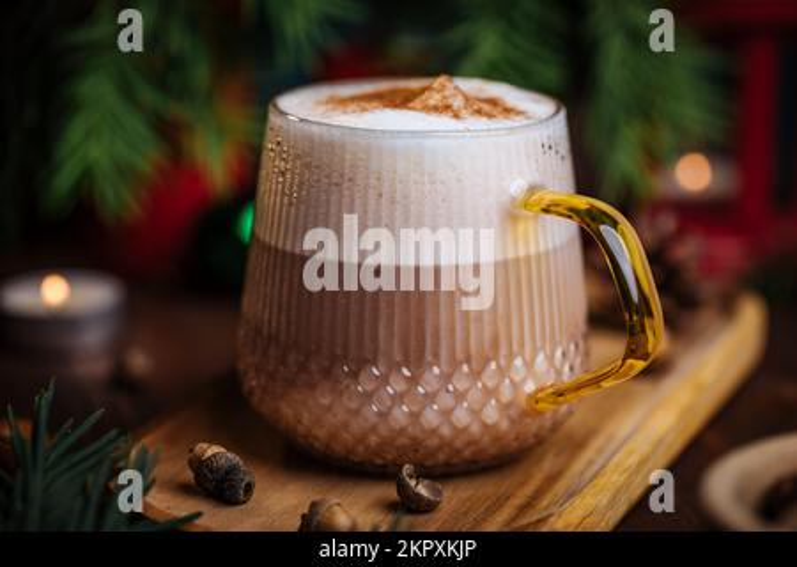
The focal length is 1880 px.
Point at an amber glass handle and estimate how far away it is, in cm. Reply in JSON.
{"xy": [626, 284], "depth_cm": 49.1}
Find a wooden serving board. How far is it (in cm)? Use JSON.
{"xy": [487, 497], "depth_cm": 51.6}
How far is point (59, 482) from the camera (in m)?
0.48
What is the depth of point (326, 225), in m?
0.50
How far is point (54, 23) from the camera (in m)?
0.66
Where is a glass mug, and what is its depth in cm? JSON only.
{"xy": [427, 333], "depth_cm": 50.6}
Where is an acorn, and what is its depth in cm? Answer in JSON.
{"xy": [220, 473], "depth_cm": 50.9}
